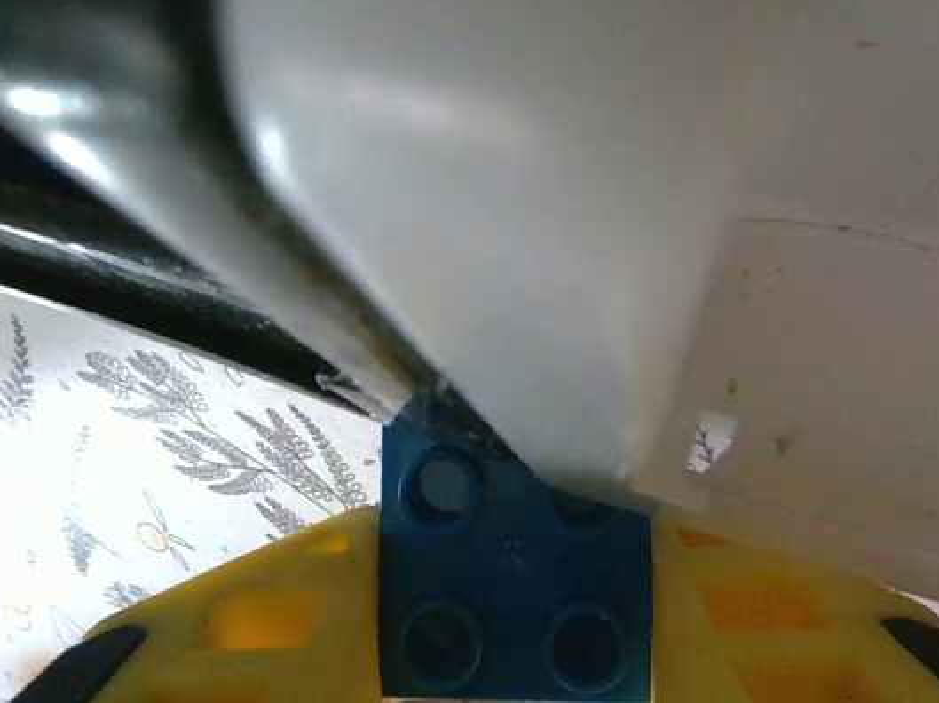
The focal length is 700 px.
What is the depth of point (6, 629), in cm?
19.8
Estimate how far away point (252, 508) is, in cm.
14.7
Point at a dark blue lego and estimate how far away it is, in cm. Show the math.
Pixel: (515, 581)
Opposite edges: (380, 547), (650, 553)
Span in pixels = sqrt((650 - 380)**2 + (553 - 547)**2) = 270 px
Physical span ~ 3.0 cm
Distance from the camera = focal length * physical span / span in pixels = 700 * 3.0 / 270 = 7.8 cm
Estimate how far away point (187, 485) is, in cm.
15.1
